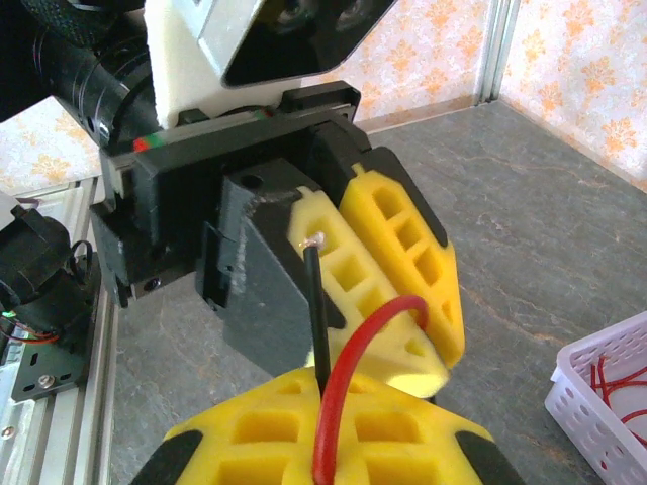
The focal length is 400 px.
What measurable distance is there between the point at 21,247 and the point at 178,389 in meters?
0.200

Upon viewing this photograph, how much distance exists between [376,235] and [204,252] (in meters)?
0.054

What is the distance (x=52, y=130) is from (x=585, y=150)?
2.791 feet

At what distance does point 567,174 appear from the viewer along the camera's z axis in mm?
579

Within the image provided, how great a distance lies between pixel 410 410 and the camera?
70 millimetres

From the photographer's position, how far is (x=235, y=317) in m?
0.122

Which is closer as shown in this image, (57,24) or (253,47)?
(253,47)

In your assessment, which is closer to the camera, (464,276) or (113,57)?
(113,57)

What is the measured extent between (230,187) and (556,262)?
0.466m

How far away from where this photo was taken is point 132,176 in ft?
0.332

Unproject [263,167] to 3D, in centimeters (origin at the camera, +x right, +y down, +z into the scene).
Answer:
(-1.8, -2.0, 11.1)

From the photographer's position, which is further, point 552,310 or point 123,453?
point 552,310

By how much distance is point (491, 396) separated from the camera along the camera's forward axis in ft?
1.176

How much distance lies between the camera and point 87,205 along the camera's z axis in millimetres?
628

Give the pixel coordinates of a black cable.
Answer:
(315, 304)

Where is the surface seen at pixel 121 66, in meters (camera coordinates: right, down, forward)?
(-0.075, -0.063, 0.142)

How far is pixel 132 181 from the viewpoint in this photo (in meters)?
0.102

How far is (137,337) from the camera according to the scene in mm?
440
